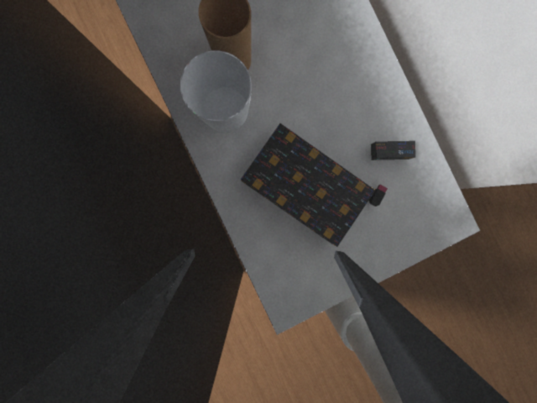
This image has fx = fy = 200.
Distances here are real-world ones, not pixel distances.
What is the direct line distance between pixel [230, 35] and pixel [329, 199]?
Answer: approx. 16.7 inches
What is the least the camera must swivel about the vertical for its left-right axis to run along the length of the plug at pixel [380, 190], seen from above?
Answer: approx. 61°
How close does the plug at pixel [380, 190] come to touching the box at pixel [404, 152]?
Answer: approx. 2.3 inches
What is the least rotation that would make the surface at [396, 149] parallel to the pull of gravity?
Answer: approx. 90°
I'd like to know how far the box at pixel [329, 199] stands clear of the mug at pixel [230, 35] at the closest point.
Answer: approx. 5.9 inches
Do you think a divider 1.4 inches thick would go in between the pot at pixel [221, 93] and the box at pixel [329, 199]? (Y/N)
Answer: Y
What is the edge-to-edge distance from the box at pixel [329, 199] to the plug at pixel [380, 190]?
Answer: approx. 0.5 inches
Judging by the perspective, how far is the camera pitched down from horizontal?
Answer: approx. 88°
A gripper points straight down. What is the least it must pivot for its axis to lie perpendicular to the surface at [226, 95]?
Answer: approx. 0°
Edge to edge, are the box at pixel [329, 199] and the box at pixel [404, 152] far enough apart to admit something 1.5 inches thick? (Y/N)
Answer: Y
